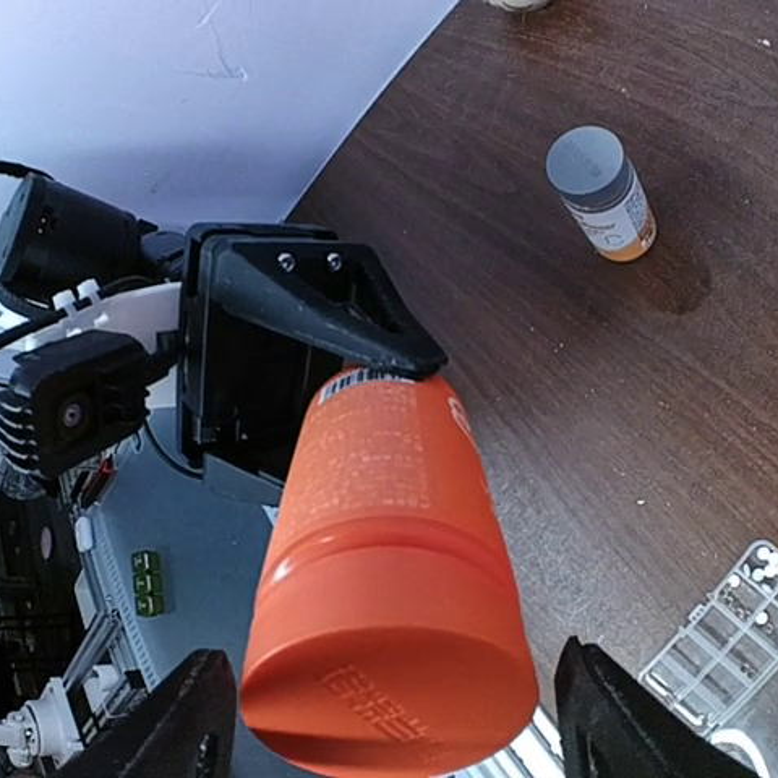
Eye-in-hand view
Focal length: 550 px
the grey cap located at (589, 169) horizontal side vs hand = Right
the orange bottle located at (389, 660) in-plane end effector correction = Left 1 millimetre / up 20 millimetres
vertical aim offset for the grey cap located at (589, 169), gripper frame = Up 86 millimetres
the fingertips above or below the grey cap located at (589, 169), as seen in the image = Below
